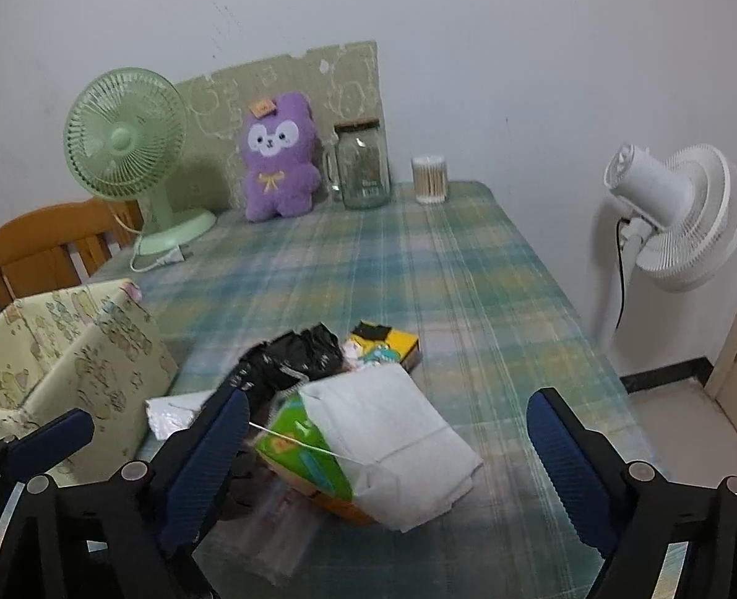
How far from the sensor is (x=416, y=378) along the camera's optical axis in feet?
0.898

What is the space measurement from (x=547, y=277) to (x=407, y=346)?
7.54 inches

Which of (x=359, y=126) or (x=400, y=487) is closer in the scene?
(x=400, y=487)

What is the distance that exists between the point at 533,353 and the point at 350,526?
183mm

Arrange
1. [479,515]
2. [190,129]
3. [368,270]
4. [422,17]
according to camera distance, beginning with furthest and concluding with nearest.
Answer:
[190,129]
[422,17]
[368,270]
[479,515]

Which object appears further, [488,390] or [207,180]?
[207,180]

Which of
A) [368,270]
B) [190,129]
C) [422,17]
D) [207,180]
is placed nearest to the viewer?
[368,270]

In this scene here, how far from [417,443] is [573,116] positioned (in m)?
0.699

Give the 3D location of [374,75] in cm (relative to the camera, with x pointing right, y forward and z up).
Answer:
(0.7, 58.8, 39.3)

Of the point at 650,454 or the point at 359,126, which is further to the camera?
the point at 359,126

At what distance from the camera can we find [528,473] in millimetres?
190

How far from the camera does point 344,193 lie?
0.596 meters

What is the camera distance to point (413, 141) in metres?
0.649

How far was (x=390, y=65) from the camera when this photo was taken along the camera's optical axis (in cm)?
57.7

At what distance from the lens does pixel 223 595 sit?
146 mm

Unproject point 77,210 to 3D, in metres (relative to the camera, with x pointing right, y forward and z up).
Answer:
(-0.700, 0.697, 0.203)

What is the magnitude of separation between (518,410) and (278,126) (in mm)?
563

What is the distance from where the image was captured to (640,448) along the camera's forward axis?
179 mm

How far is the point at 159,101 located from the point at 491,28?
0.568 metres

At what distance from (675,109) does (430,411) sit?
0.853 meters

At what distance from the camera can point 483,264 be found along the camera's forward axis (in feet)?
1.315

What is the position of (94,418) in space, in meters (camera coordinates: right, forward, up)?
(-0.179, 0.193, -0.078)

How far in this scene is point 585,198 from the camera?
68.1 cm
